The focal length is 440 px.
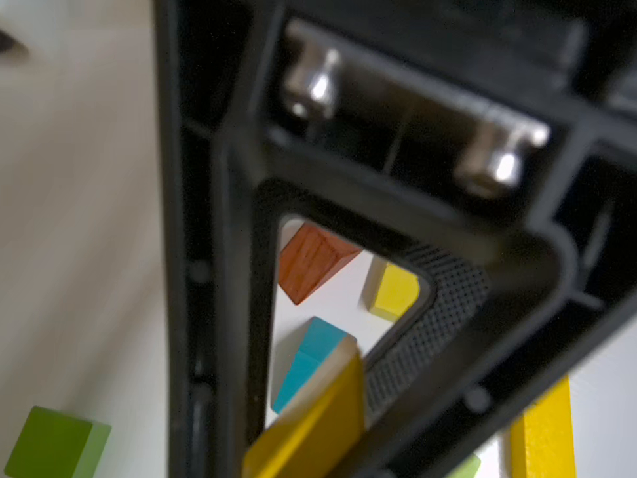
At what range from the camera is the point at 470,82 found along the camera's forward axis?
0.048m

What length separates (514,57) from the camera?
0.156 feet

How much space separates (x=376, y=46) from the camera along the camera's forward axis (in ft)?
0.160

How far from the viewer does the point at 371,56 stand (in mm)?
49

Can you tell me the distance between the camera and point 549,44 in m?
0.047
